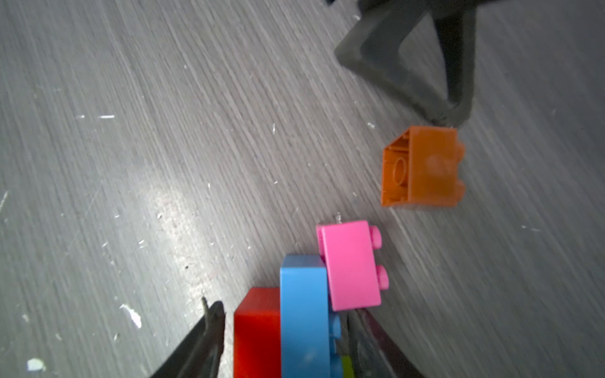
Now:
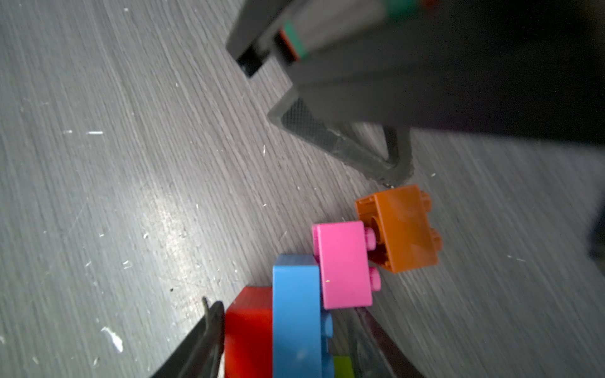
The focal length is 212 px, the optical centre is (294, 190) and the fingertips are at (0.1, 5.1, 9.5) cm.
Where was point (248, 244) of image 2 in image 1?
[260, 222]
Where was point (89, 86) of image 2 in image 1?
[100, 71]
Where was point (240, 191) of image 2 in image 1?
[251, 170]
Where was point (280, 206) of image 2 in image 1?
[291, 183]
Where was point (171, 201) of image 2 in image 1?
[183, 181]
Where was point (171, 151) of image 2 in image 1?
[182, 132]
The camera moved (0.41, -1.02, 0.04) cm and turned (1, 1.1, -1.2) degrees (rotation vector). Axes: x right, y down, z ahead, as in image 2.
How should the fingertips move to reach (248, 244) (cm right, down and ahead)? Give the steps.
Match in image 1: (260, 222)
Lens distortion: small, but non-square pixels can throw off triangulation
Estimated depth ≈ 11.9 cm
Right of the camera = (x - centre x) * depth / focal length = (248 - 294) * 11.9 / 212 = -2.6 cm
Down from the camera = (y - centre y) * depth / focal length = (244 - 190) * 11.9 / 212 = 3.0 cm
From the fingertips = (right, down, depth) - fingertips = (-2.6, 3.0, 11.9) - (0.1, 5.1, 9.5) = (-2.7, -2.1, 2.4) cm
Would the fingertips close on that exact spot? no
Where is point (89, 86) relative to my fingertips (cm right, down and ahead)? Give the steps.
Match in image 1: (100, 71)
Lens distortion: small
Without the rotation = (100, 71) rotated by (-1, -1.1, 1.2) degrees = (97, 70)
Parallax in y = 70 - 86 = -16 px
Pixels from centre = 70 - 190 = -120 px
Depth = (focal length * move down - pixels from centre * move ahead) / parallax = (212 * (-1.02) - (-120) * 0.04) / (-16) = (-216.24 - (-4.8)) / (-16) = -211.44 / (-16) = 13.2 cm
Right of the camera ≈ -12.8 cm
Down from the camera ≈ -6.0 cm
From the fingertips = (right, down, depth) - fingertips = (-12.8, -6.0, 13.2) - (0.1, 5.1, 9.5) = (-12.9, -11.1, 3.7) cm
Would the fingertips close on that exact spot? no
